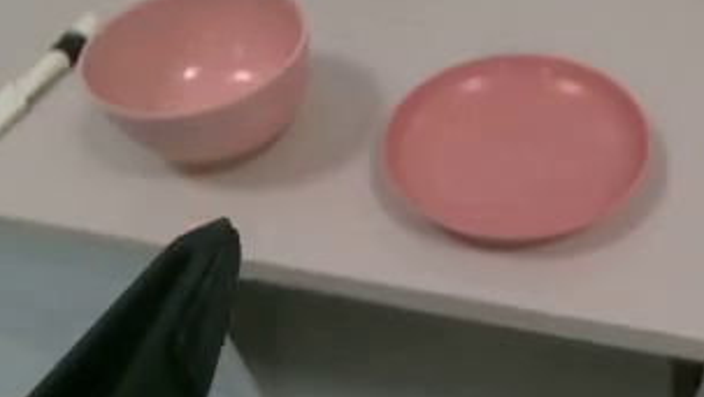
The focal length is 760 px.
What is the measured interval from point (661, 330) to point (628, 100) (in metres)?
0.170

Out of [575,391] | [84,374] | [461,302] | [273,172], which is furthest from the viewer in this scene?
[575,391]

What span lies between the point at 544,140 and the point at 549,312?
0.140m

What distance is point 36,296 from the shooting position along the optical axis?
0.648 m

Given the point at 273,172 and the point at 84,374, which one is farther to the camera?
the point at 273,172

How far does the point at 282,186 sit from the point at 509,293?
0.578 ft

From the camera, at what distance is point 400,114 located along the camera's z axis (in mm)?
515

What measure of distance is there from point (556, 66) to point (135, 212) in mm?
301

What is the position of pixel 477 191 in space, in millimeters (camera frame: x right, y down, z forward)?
(80, -4, 482)

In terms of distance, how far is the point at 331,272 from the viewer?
458 mm

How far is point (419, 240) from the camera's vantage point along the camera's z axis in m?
0.463

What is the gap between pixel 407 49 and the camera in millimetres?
593

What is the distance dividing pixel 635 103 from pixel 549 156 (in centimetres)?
6.6

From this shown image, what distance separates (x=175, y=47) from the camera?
1.904 feet

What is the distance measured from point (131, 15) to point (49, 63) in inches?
4.80

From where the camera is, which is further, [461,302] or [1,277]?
[1,277]

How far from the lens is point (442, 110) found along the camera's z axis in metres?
0.531

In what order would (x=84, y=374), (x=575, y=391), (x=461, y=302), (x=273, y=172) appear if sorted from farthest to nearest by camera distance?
(x=575, y=391), (x=273, y=172), (x=461, y=302), (x=84, y=374)

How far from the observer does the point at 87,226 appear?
0.527 meters

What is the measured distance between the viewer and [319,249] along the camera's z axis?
1.550ft

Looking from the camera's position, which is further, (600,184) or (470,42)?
(470,42)

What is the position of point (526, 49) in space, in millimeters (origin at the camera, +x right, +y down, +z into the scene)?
(131, -111, 568)

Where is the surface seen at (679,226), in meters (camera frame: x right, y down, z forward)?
(0.194, 0.016, 0.429)
